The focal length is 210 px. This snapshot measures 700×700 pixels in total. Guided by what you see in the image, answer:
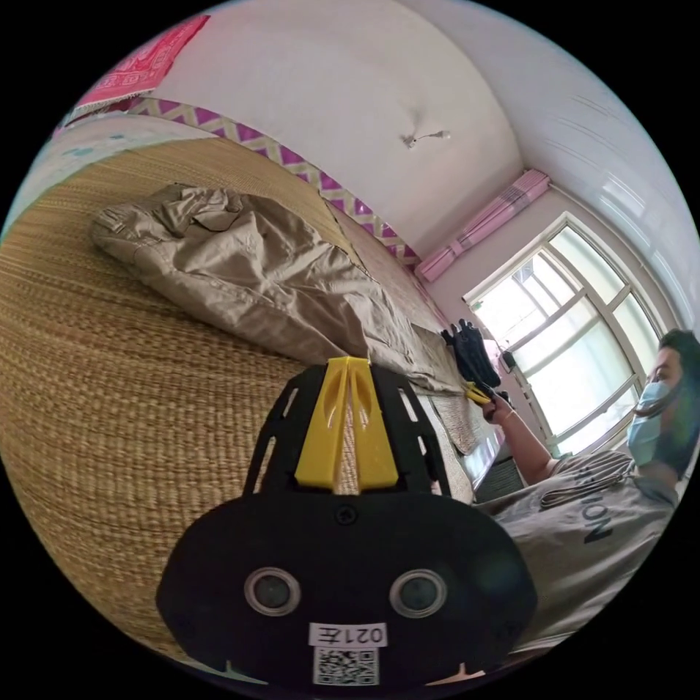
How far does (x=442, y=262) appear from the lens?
2.469 m

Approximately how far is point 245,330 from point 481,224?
2.969m

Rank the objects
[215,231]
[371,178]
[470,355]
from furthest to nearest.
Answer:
[371,178], [470,355], [215,231]

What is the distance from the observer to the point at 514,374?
1.833m

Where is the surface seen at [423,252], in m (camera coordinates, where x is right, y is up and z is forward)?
(1.048, 1.405, 2.693)

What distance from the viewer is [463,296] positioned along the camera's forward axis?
2.335 meters

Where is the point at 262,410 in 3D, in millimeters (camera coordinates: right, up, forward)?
(-112, -75, 242)

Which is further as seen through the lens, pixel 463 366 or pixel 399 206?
pixel 399 206

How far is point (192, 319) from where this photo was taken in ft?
0.773

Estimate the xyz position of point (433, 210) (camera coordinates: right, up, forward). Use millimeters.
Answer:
(1043, 1766, 2145)

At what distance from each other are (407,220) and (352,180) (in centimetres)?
86.0

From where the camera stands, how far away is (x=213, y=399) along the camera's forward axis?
20.5cm

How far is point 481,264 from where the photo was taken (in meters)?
2.208

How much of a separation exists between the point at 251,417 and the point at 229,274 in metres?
0.228

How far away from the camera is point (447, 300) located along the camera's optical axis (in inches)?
98.65

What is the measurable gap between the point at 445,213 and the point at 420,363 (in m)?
2.594

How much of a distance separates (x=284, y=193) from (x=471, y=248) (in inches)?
98.32

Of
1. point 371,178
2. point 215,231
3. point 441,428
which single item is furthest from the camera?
point 371,178

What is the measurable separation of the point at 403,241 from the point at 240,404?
2.838 m

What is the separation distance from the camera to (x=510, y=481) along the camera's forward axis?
1.465 m

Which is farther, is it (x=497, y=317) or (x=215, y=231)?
(x=497, y=317)

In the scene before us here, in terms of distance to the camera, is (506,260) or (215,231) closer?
(215,231)

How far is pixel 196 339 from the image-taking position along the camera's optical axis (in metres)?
0.227
